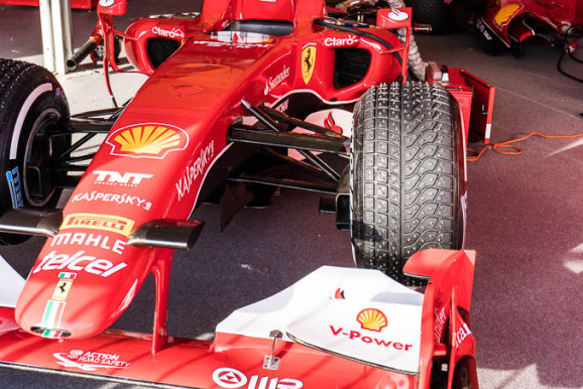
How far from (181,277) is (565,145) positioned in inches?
109

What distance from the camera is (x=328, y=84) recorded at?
4084mm

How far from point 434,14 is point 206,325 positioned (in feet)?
19.4

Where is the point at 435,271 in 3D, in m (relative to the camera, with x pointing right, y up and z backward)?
(0.41, -0.22, -2.41)

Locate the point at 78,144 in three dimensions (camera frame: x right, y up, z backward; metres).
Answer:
(-0.88, 0.20, -3.32)

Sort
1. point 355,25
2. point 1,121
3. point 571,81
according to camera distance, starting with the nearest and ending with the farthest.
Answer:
point 1,121 → point 355,25 → point 571,81

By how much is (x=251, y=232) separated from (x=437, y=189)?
1.17m

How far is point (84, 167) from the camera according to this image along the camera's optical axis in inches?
125

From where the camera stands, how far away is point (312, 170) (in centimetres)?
351

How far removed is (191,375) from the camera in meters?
2.26

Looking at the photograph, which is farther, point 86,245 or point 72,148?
point 72,148

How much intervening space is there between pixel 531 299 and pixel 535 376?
512 mm

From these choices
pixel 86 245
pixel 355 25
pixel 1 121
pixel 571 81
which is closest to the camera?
pixel 86 245

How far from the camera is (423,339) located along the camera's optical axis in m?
2.14

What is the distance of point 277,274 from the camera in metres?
3.30

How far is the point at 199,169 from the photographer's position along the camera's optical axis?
9.36 feet

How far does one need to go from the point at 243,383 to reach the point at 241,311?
0.26 meters

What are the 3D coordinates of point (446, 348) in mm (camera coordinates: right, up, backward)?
(415, -412, -2263)

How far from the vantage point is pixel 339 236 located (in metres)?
3.67

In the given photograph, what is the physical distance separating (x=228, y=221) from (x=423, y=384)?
143 cm

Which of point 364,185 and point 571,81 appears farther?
point 571,81

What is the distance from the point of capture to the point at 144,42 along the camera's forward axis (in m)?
4.16

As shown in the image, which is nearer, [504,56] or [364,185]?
[364,185]
